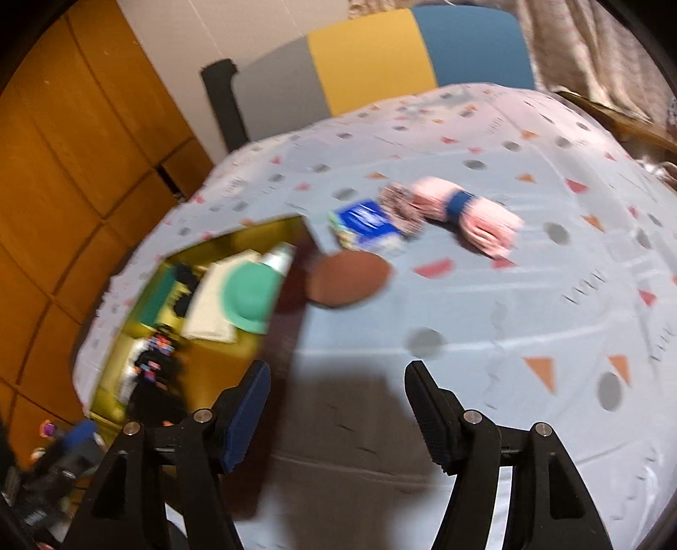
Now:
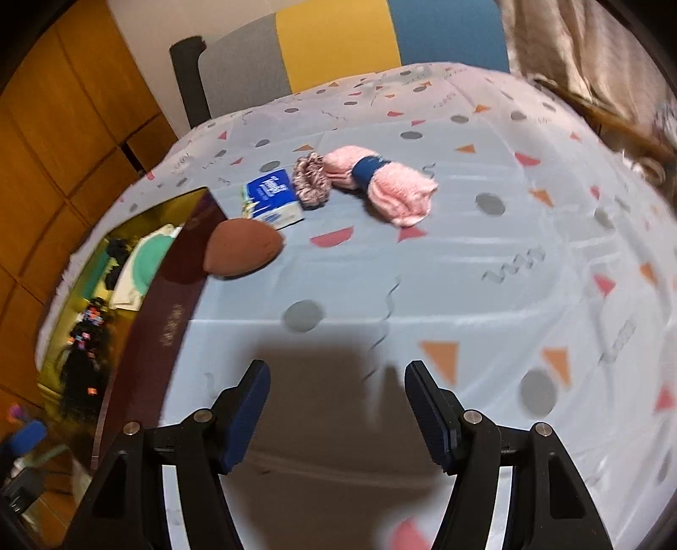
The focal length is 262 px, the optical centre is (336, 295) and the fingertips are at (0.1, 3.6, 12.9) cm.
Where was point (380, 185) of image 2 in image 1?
[474, 220]
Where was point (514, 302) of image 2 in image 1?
[587, 319]
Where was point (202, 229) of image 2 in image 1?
[301, 258]
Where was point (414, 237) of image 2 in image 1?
[506, 267]
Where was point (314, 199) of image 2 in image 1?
[410, 231]
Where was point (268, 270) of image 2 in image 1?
[379, 299]
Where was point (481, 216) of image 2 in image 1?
[551, 244]
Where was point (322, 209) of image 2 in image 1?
[418, 240]
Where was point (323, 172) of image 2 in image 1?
[410, 203]
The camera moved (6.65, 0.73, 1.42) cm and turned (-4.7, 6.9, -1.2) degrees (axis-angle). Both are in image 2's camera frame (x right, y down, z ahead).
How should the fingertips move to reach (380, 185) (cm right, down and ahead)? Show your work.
Match in image 1: (474, 220)
Lens distortion: too large to triangulate
Depth by eye ≈ 20.2 cm
Right of the camera ≈ 3.6 cm
Down from the camera ≈ -9.1 cm
Offset = (right, down, depth) − fingertips = (3.6, -9.1, 20.2) − (0.1, 3.6, 12.9) = (3.5, -12.7, 7.3) cm
Between the fingers? no
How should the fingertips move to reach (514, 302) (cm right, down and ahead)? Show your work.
Match in image 1: (587, 319)
Lens distortion: too large to triangulate
Depth by eye ≈ 15.3 cm
Right of the camera ≈ 12.5 cm
Down from the camera ≈ 0.5 cm
Offset = (right, down, depth) − fingertips = (12.5, 0.5, 15.3) − (0.1, 3.6, 12.9) = (12.4, -3.1, 2.4) cm
Between the fingers? no
